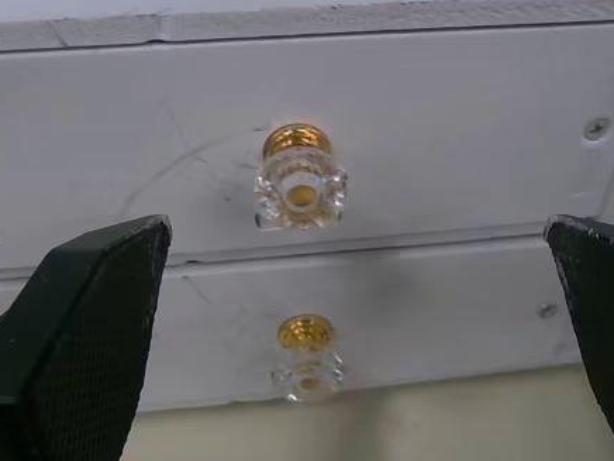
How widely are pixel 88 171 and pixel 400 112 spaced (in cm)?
7.0

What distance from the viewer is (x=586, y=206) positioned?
0.138m

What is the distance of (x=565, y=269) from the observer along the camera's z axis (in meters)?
0.096

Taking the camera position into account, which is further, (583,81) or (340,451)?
(340,451)

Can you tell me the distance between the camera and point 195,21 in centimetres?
10.5

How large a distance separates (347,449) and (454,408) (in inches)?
1.38

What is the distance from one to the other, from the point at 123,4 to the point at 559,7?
88 mm

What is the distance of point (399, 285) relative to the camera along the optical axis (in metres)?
0.148

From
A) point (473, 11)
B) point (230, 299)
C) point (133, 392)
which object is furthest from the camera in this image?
point (230, 299)

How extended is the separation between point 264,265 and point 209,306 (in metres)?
0.019

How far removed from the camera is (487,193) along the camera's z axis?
0.439 feet

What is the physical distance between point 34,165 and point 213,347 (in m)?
0.067

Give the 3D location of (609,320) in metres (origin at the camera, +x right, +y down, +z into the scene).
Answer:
(0.044, 0.013, 0.082)

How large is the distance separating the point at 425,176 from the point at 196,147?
53 millimetres

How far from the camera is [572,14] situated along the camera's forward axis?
0.366 ft

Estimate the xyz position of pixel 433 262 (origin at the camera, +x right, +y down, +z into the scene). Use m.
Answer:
(0.032, 0.008, 0.144)

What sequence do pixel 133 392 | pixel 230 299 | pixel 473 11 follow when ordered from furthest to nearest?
1. pixel 230 299
2. pixel 473 11
3. pixel 133 392

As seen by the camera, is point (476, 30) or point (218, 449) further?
point (218, 449)

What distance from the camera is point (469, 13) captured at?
0.109 metres

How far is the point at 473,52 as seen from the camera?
0.114m

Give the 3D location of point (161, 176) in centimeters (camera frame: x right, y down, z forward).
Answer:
(-3.2, -1.2, 12.3)

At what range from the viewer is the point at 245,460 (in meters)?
0.162

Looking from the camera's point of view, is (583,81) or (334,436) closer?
(583,81)
